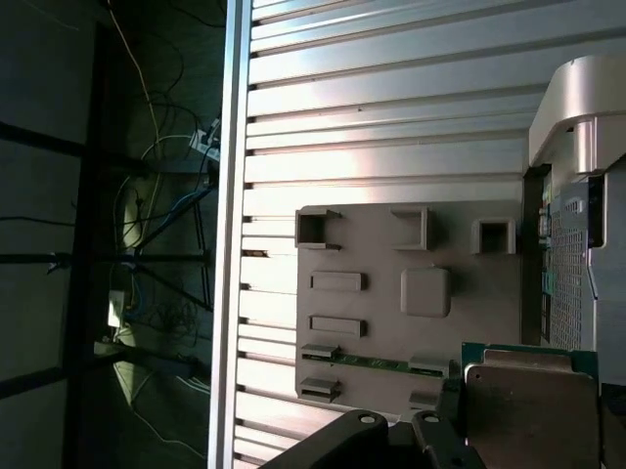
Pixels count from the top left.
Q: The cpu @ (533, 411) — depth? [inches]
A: That's 5.3in.
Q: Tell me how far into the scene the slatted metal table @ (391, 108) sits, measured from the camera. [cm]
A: About 33.2cm.
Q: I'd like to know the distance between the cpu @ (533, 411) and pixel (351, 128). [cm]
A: The distance is about 26.8cm.
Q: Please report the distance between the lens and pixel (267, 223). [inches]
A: 14.6in or so.
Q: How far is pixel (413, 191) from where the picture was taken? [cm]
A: Maybe 31.8cm.
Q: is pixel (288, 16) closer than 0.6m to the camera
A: Yep
